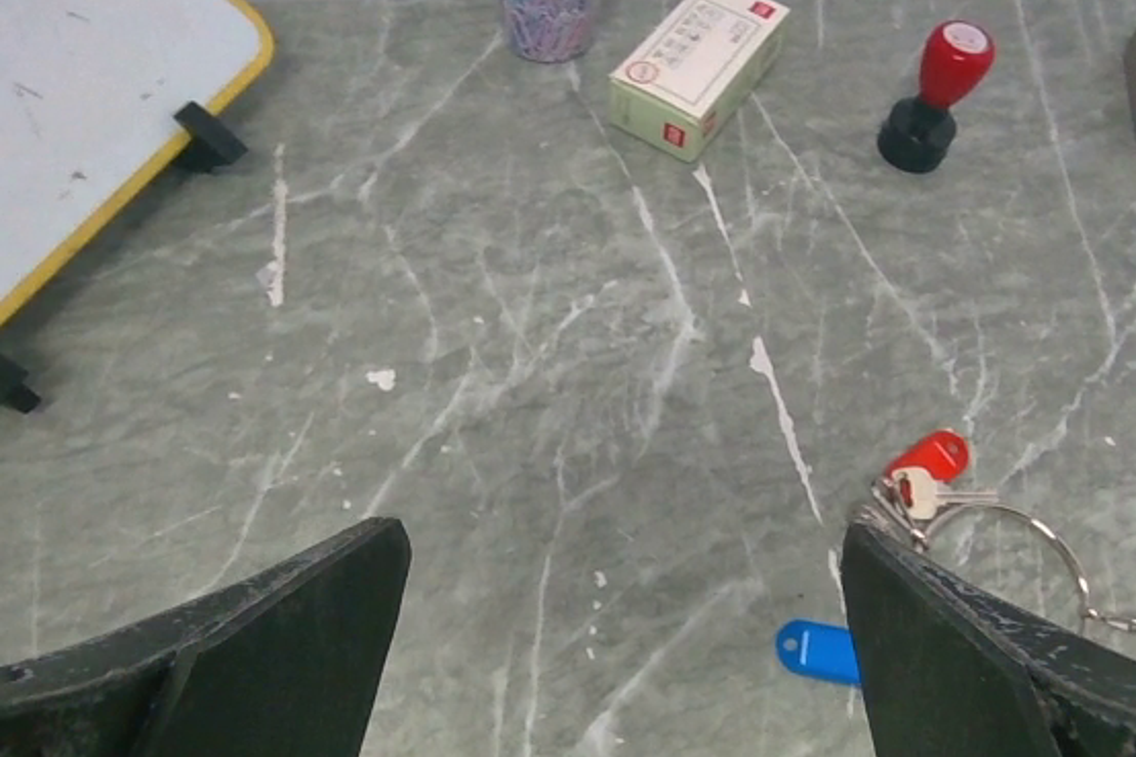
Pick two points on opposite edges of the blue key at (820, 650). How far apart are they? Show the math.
Real size ≈ 2.1 cm
Edge pixels: (815, 677), (825, 625)
Apparent size = sqrt((825 - 815)^2 + (677 - 625)^2) = 53 px
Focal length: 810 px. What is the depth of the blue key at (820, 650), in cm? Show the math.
Depth = focal length * real size / apparent size = 810 * 2.1 / 53 = 32.1 cm
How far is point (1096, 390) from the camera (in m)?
0.41
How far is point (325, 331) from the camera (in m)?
0.37
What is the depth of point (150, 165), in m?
0.37
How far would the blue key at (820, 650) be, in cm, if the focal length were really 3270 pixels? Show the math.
Depth = focal length * real size / apparent size = 3270 * 2.1 / 53 = 129.6 cm
